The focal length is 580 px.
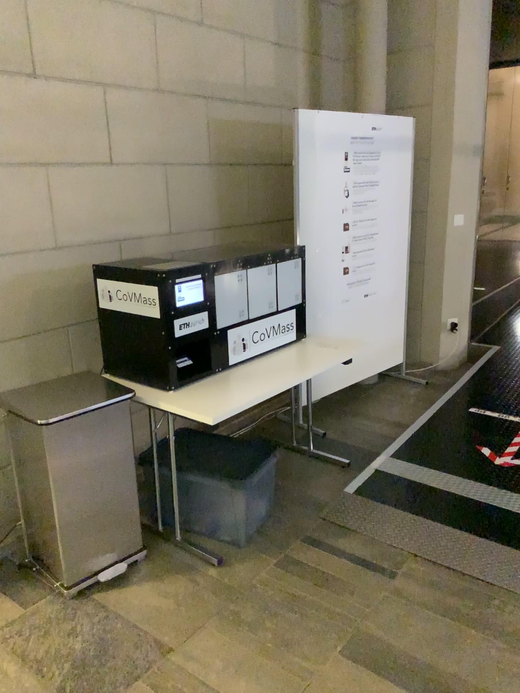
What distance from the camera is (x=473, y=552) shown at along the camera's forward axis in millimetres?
2420

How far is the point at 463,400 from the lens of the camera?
388 cm

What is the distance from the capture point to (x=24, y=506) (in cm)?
263

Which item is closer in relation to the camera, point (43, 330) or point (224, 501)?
point (224, 501)

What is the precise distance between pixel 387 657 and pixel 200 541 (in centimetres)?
97

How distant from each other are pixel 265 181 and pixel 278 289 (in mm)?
1483

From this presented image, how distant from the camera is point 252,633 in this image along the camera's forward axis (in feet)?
6.68

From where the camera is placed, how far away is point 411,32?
13.8ft

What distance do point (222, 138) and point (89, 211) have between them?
1.15 meters

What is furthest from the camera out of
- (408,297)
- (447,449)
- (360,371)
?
(408,297)

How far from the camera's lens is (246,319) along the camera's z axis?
278cm

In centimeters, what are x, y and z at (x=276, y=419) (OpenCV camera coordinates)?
(11, 53, 379)

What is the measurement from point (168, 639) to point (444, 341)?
3391 mm

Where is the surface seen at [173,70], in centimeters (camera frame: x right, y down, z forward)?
(-49, -153, 328)

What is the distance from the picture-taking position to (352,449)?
134 inches

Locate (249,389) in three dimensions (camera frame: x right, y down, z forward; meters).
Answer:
(-0.04, 0.21, 2.42)

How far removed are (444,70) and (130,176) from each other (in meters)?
2.47

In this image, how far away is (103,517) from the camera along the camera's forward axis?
2.36 m

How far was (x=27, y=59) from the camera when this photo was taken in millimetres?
2596

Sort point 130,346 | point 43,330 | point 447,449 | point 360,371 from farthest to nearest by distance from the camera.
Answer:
point 360,371 > point 447,449 > point 43,330 > point 130,346

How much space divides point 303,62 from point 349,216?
1373mm

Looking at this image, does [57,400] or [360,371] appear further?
[360,371]
